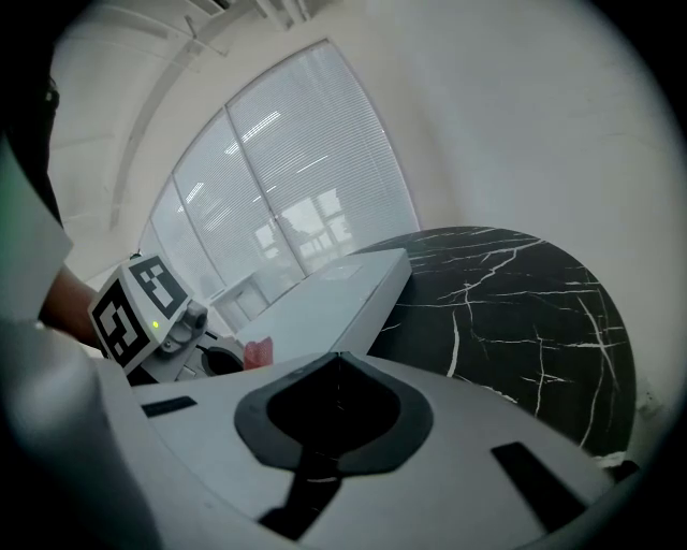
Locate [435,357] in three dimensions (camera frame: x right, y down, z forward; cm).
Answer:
(10.5, 9.4, 15.5)

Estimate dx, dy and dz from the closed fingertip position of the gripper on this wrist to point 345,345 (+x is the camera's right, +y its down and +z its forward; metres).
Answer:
(0.011, 0.033, 0.078)

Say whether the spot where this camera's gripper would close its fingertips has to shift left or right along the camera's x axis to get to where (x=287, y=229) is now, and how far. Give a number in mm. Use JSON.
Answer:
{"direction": "left", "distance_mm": 474}

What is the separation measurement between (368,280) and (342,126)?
4.266 ft

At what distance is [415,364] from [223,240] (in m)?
1.972

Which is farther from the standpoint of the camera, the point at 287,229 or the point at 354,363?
the point at 287,229

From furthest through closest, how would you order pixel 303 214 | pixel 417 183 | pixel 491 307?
pixel 303 214 > pixel 417 183 > pixel 491 307

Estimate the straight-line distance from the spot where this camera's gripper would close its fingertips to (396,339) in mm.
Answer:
133

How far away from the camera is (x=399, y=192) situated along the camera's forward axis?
110.3 cm

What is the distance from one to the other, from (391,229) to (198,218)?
2083mm

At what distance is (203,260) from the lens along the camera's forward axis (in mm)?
1672

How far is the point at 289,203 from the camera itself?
1.260 m

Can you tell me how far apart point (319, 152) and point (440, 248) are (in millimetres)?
1179

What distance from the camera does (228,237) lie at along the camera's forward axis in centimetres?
148.8

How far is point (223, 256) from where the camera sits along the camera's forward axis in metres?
1.593

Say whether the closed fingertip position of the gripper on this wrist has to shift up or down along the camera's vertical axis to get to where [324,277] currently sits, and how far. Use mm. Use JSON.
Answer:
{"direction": "up", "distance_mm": 44}

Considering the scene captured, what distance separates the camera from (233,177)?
1210mm

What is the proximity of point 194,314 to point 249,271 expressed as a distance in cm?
172.0

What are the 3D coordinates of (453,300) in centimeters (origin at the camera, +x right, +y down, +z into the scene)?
(17.0, 4.0, 21.6)

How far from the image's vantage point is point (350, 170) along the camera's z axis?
3.576 feet

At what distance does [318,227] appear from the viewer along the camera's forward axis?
1.313 meters

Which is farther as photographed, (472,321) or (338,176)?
(338,176)

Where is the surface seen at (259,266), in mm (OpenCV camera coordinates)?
(-854, -70, 1567)

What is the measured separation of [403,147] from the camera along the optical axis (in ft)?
3.071

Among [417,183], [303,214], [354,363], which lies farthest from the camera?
[303,214]

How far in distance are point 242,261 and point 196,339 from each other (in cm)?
172.7

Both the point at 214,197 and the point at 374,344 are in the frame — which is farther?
the point at 214,197
